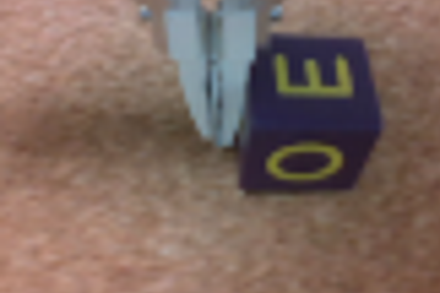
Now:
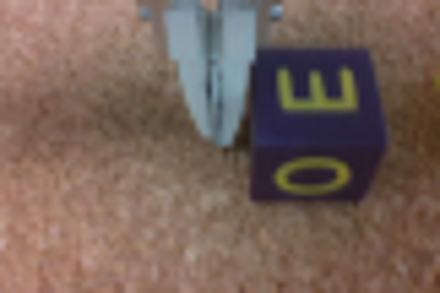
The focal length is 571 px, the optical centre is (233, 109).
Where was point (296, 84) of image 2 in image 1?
moved
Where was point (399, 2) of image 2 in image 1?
out of view
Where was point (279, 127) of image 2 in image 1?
moved
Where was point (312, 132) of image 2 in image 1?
moved
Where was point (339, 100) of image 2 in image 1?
moved
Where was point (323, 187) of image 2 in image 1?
moved
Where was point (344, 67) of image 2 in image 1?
moved
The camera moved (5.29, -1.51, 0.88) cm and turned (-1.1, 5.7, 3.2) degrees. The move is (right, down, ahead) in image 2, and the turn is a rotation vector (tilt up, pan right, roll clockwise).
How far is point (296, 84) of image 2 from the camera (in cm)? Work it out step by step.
Same point in image 1: it moved, so can't triangulate
Estimated depth ≈ 16.1 cm
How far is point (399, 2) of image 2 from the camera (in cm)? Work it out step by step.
Same point in image 1: out of view, so can't triangulate
Estimated depth ≈ 22.9 cm
